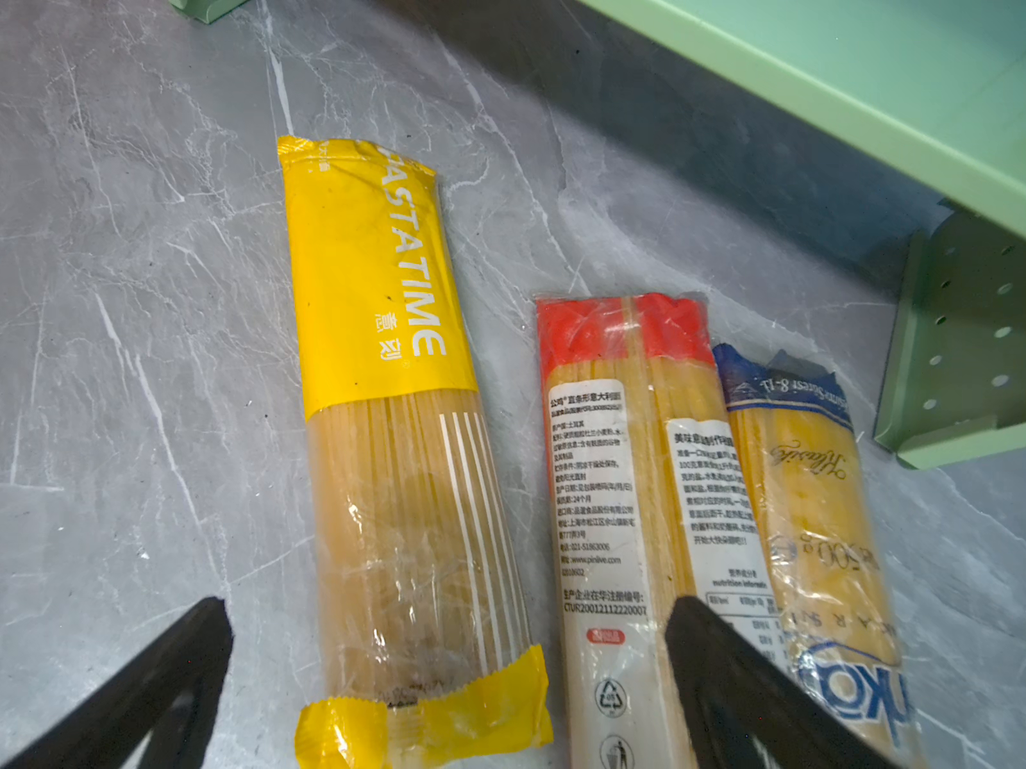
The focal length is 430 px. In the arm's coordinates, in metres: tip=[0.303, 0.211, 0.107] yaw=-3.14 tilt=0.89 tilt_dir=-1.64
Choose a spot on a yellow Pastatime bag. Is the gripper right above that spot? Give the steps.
Yellow Pastatime bag: pixel (386, 334)
Where the gripper would land: (432, 603)
Error right in the picture ≈ -0.022 m
Error up in the picture ≈ 0.101 m
Picture right, in the arm's axes = (cos(yaw), sin(yaw)) = (cos(-3.14), sin(-3.14)) = (-1.000, -0.002)
Picture up, in the arm's axes = (-sin(yaw), cos(yaw)) = (0.002, -1.000)
Move = error right × picture right + error up × picture up = -0.022 × (-1.000, -0.002) + 0.101 × (0.002, -1.000) = (0.022, -0.101) m
New position = tip + move = (0.303, 0.211) + (0.022, -0.101) = (0.325, 0.110) m
Distance to move = √(0.022² + (-0.101)²) = 0.103 m
Lined up (within 0.02 m)? 0.103 ≥ 0.02, so no
